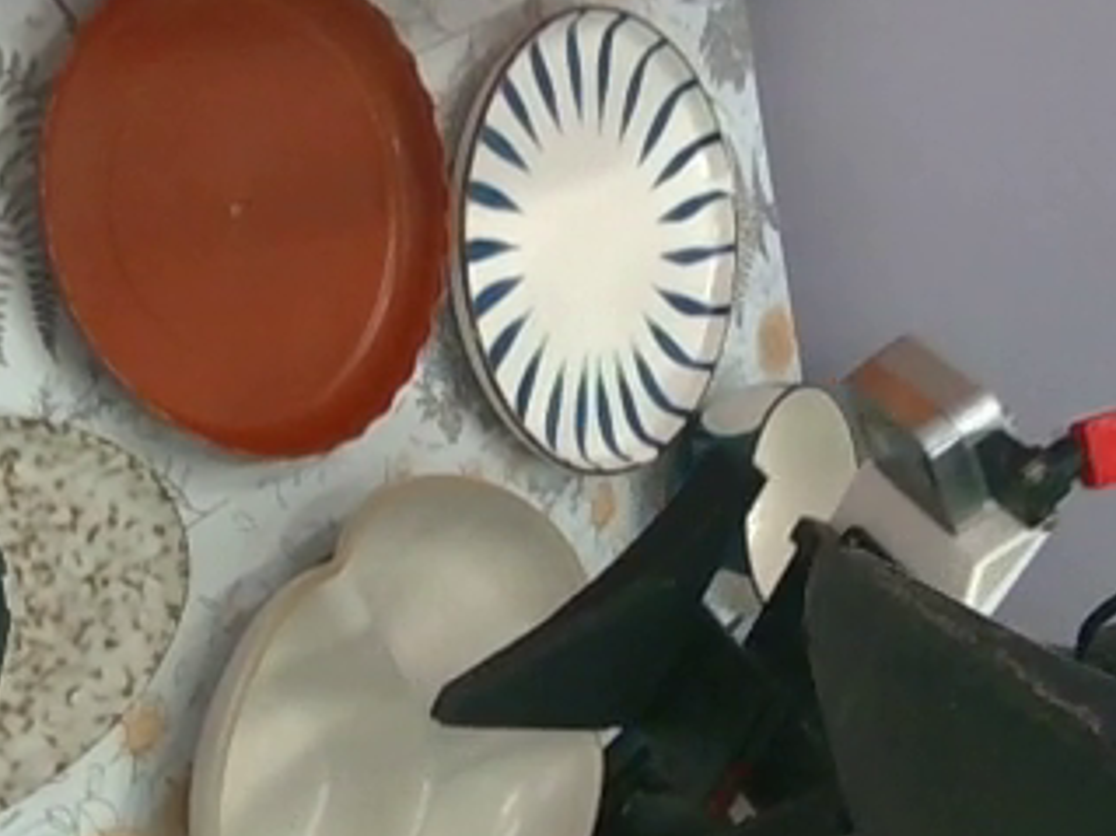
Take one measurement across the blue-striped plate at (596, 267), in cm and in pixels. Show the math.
Physical span ~ 20.1 cm
Edges: (596, 8), (596, 470)
Apparent span = 470 - 8 = 462 px
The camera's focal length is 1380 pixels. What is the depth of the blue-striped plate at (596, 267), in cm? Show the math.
Depth = focal length * physical span / apparent span = 1380 * 20.1 / 462 = 60.0 cm
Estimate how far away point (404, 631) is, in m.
0.512
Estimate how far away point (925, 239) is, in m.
0.737
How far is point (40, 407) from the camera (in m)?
0.417
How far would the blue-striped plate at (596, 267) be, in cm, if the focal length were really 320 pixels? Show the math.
Depth = focal length * physical span / apparent span = 320 * 20.1 / 462 = 13.9 cm
